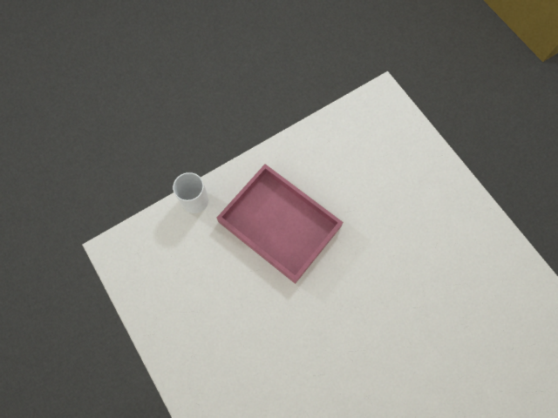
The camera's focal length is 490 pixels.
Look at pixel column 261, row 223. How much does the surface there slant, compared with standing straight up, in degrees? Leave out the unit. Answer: 90
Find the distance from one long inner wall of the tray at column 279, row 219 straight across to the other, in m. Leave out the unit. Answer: 0.134
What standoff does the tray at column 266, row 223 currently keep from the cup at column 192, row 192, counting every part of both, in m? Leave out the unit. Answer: 0.039
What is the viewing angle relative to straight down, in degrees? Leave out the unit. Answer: 19
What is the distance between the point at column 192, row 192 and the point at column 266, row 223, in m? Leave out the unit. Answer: 0.168
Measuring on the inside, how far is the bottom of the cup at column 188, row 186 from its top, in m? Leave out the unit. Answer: 0.077
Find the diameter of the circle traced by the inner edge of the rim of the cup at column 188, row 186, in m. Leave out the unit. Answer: 0.054
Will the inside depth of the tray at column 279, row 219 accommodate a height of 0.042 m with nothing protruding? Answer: no
